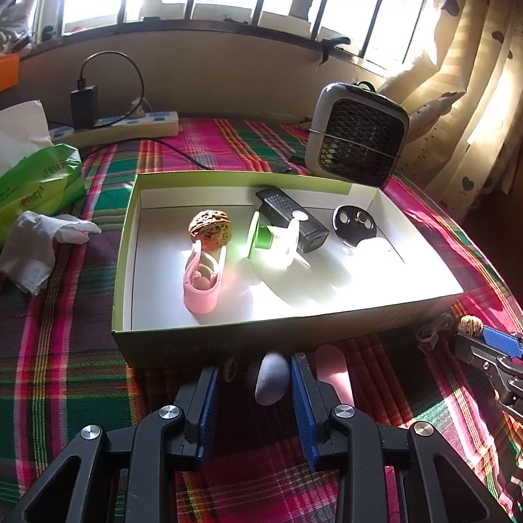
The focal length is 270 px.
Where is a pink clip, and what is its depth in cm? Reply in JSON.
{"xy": [201, 277], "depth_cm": 15.2}
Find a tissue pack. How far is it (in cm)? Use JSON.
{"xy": [45, 182], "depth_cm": 15.9}
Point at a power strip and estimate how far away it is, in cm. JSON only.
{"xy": [155, 125], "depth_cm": 31.3}
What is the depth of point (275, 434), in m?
0.12
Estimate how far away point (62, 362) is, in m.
0.12
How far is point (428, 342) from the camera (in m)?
0.16
